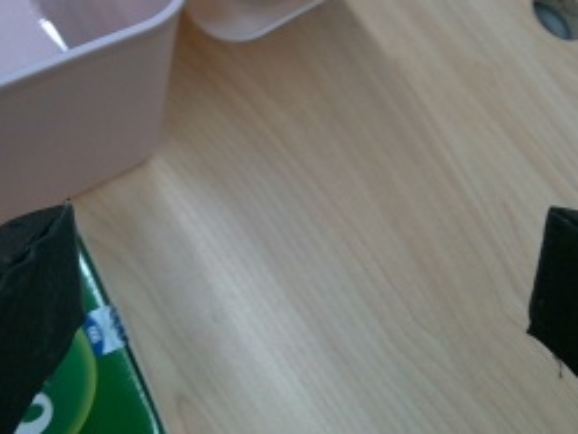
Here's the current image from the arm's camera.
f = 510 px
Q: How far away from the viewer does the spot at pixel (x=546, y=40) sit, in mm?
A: 380 millimetres
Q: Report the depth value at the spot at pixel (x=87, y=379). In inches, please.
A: 6.4 inches
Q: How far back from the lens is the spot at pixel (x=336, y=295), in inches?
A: 10.9 inches
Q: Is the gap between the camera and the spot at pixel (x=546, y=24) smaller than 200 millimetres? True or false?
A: false
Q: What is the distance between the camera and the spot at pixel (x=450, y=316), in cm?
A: 29.3 centimetres
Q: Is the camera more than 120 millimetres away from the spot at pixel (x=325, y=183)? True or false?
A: true
